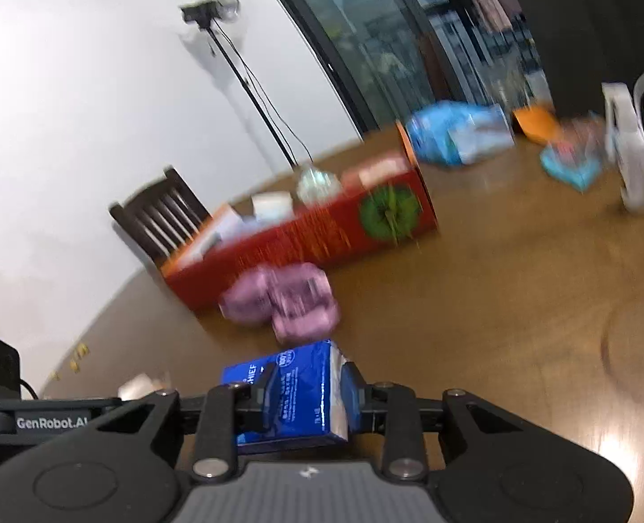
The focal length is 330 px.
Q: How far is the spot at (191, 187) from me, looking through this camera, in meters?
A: 1.344 meters
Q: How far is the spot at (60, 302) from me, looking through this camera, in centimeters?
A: 69.9 centimeters
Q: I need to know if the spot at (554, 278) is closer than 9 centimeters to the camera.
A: nope
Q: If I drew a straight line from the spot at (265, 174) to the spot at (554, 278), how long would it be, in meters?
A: 1.918 meters
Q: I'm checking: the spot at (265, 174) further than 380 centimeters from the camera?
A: nope
